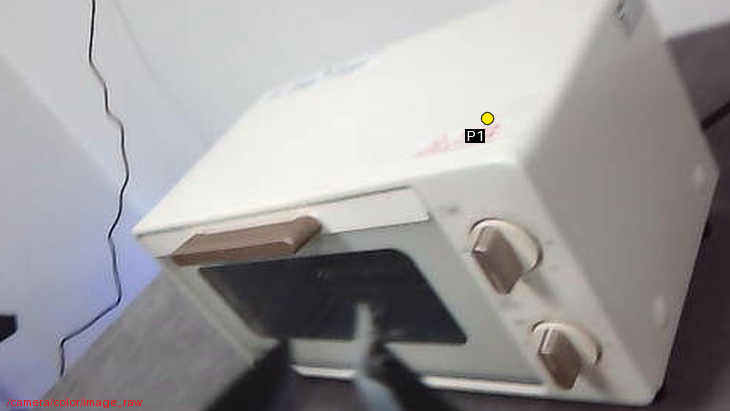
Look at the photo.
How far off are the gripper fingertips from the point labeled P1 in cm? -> 23.5
